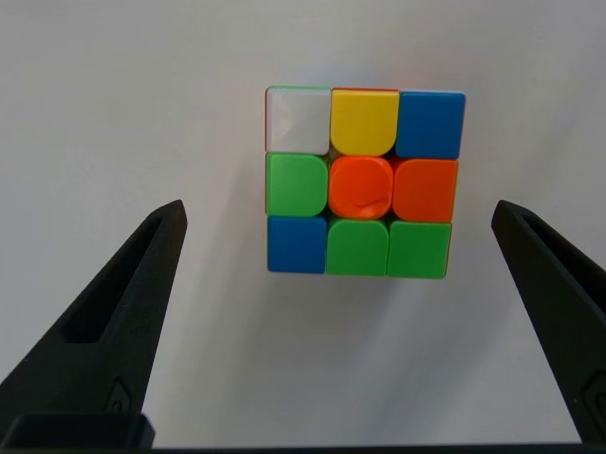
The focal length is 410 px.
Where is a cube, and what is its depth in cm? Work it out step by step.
Location: (298, 234)
Edges: (267, 243), (325, 245)
Size in pixels = √((325 − 267)² + (245 − 243)²) = 58 px
Actual size ≈ 1.7 cm
Distance from the camera = focal length × actual size / size in pixels = 410 × 1.7 / 58 = 12.0 cm
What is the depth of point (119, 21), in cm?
16.3
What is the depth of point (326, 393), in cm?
20.7
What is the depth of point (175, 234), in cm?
11.3
